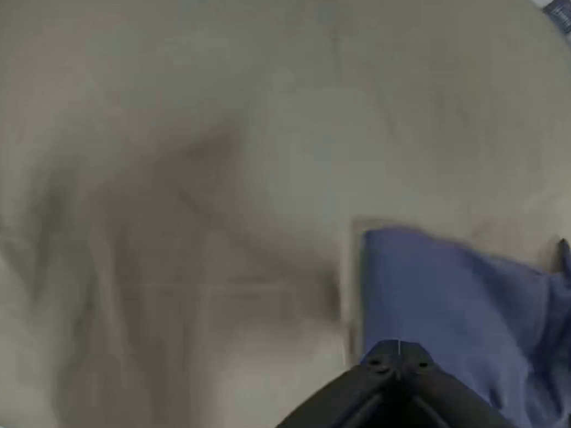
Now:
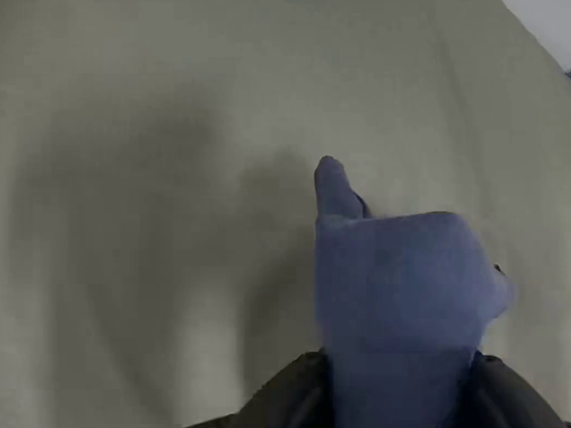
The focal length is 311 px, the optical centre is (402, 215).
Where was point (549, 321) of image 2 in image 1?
[485, 196]
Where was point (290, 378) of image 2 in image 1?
on the gripper
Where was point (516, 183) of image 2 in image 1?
[422, 27]
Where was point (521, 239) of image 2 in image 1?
[423, 76]
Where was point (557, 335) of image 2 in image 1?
[504, 223]
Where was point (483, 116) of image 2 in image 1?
out of view
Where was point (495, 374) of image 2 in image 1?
on the gripper
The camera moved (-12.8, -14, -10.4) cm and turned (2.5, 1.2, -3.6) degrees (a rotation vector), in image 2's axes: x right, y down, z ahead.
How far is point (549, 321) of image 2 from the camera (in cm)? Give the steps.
Same point in image 1: (485, 196)
Lens distortion: too large to triangulate
Depth ~ 36.6 cm
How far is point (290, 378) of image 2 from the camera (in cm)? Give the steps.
Same point in image 1: it moves with the camera, so can't triangulate
Depth ~ 8.0 cm
